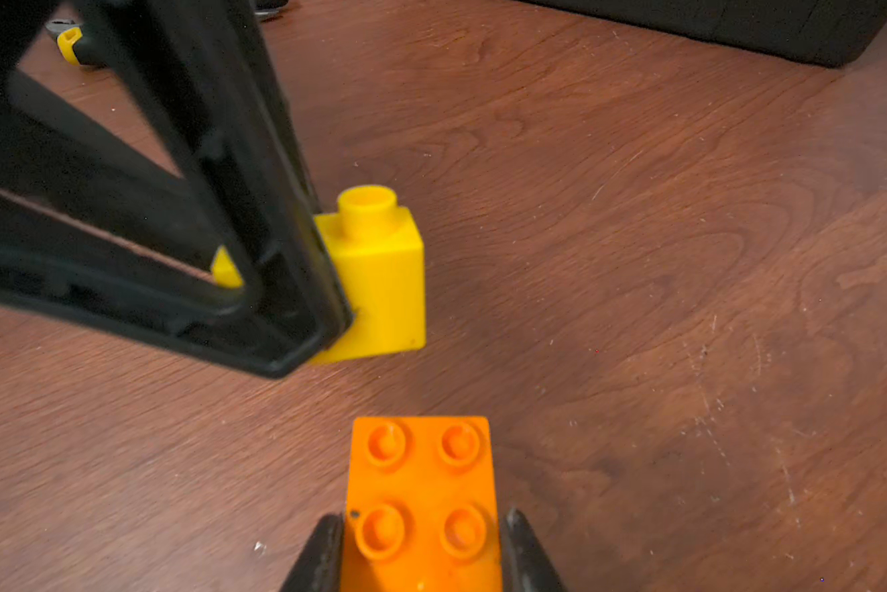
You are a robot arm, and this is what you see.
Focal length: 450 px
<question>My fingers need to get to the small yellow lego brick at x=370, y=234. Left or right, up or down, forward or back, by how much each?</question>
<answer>1 centimeter to the left, 6 centimeters up and 1 centimeter forward</answer>
